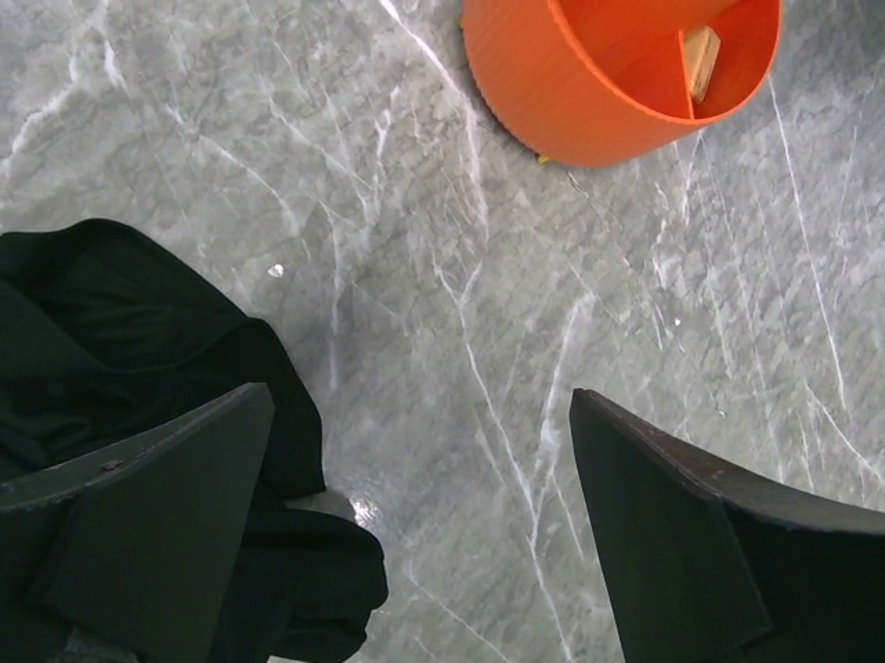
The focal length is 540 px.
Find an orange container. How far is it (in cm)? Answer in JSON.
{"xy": [582, 76], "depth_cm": 23.3}
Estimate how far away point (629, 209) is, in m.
0.350
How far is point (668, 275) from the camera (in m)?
0.359
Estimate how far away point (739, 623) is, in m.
0.067
